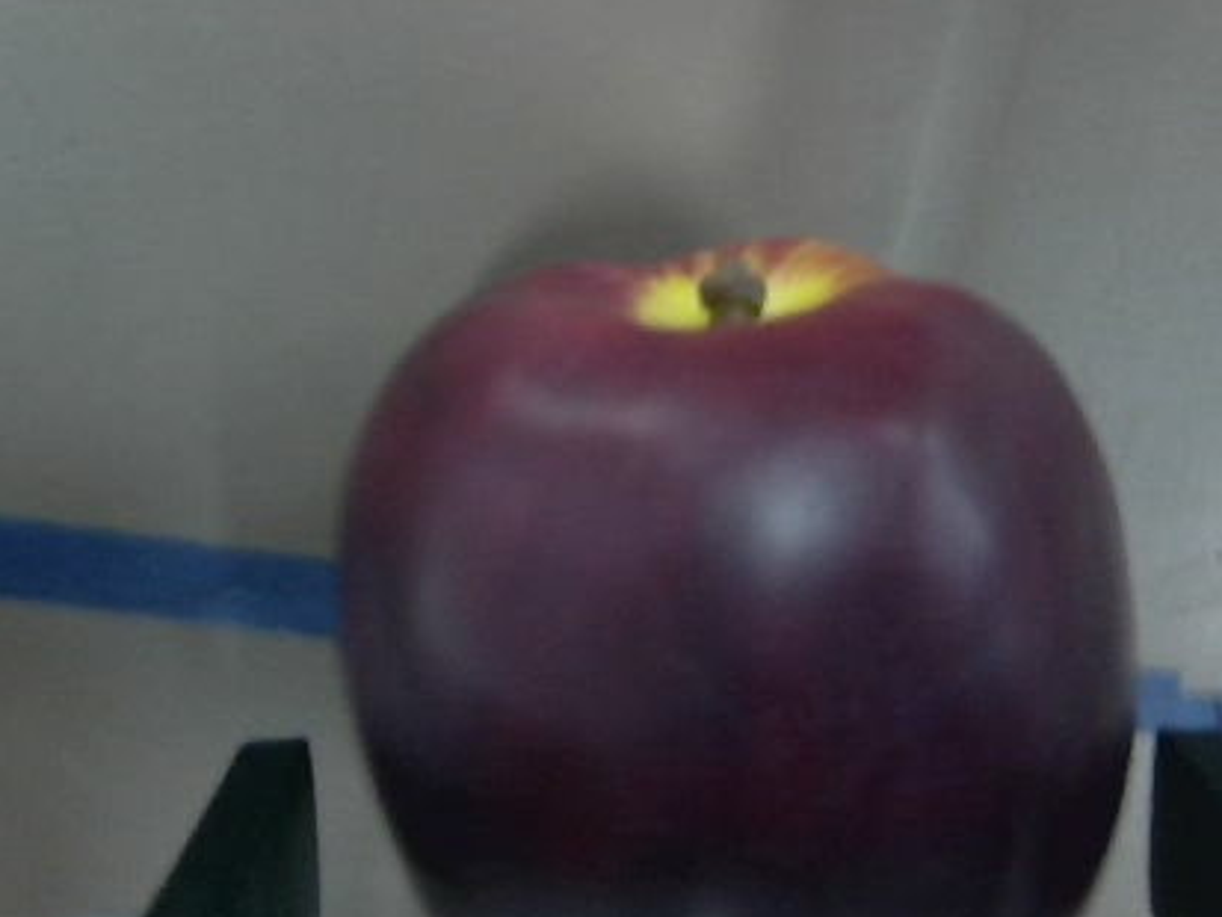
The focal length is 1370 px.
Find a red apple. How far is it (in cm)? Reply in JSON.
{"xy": [738, 581], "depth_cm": 12.8}
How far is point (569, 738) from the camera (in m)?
0.13
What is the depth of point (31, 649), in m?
0.16
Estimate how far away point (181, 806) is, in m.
0.17
